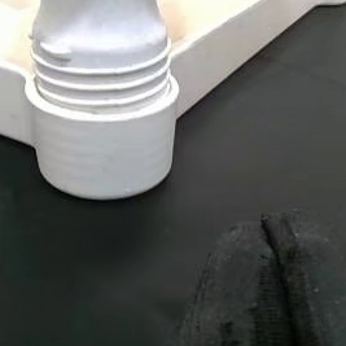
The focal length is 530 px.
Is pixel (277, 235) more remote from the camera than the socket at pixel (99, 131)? No
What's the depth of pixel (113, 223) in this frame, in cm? Roughly 23.0 centimeters
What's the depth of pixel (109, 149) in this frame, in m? Roughly 0.226 meters
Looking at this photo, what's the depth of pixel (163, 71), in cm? Roughly 22.6 centimeters
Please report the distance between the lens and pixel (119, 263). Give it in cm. Roughly 21.0 centimeters
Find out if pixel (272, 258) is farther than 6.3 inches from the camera No
